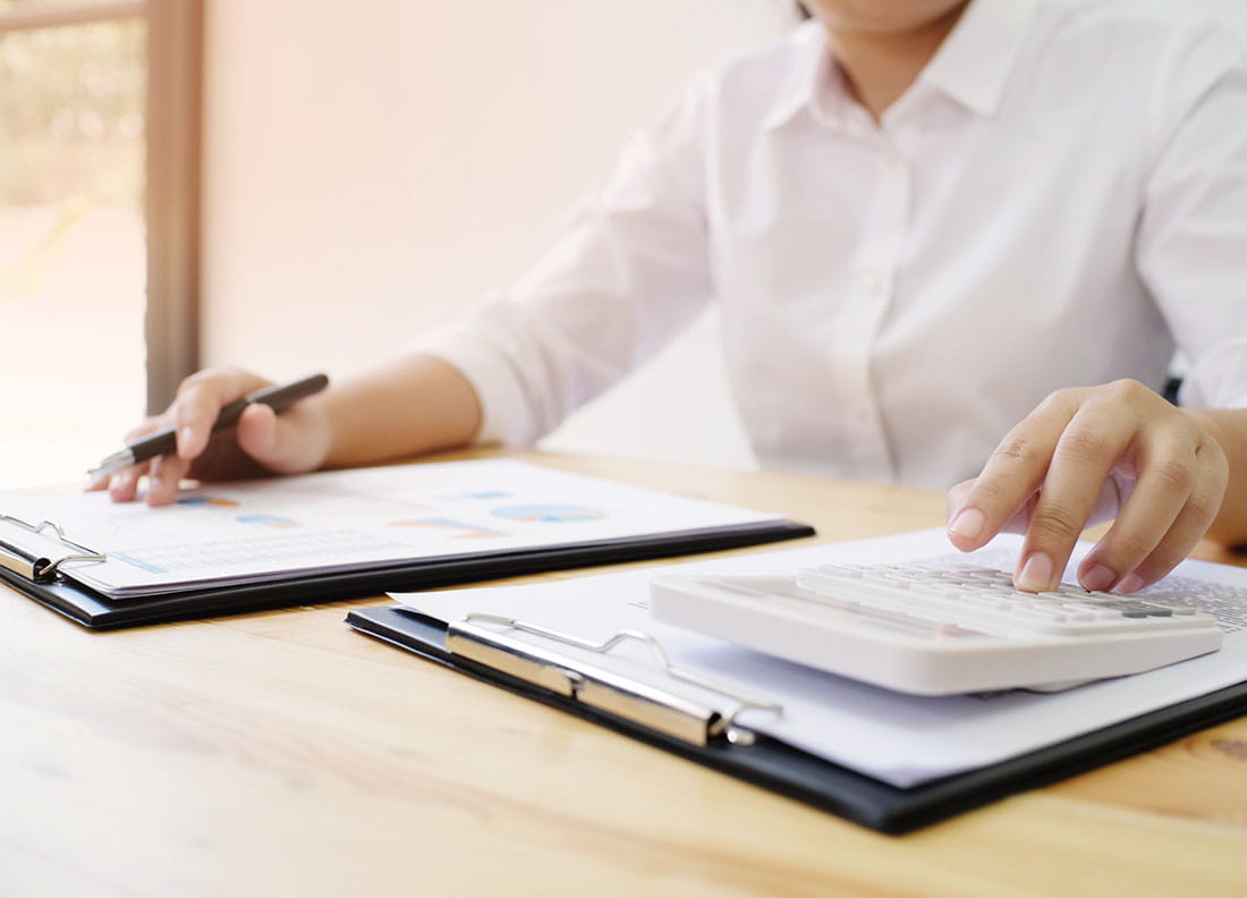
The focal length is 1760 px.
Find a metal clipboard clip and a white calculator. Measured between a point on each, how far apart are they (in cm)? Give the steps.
Metal clipboard clip: pixel (603, 682), depth: about 54.4 cm
White calculator: pixel (934, 627), depth: about 53.4 cm
Offset in the image plane: about 10.2 cm
Depth offset = 54.4 - 53.4 = 1.0 cm
Distance = sqrt(offset in the image plane^2 + depth offset^2) = sqrt(10.2^2 + 1.0^2) = 10.2 cm
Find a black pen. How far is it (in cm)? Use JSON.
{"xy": [225, 422], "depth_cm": 88.4}
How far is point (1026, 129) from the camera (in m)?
1.125
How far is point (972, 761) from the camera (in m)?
0.503
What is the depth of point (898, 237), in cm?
115.2
